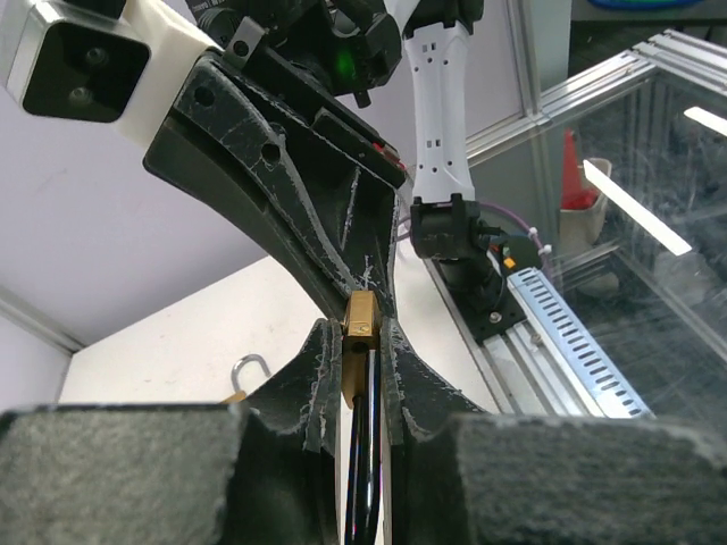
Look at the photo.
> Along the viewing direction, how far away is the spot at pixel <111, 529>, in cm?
2.9 cm
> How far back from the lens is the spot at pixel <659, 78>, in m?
0.742 m
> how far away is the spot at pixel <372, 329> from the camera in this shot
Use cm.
13.1 cm
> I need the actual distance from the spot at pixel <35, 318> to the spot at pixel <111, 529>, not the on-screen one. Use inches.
40.7 in
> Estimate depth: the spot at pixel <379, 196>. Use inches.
8.0 in
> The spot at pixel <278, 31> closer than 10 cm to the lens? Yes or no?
no
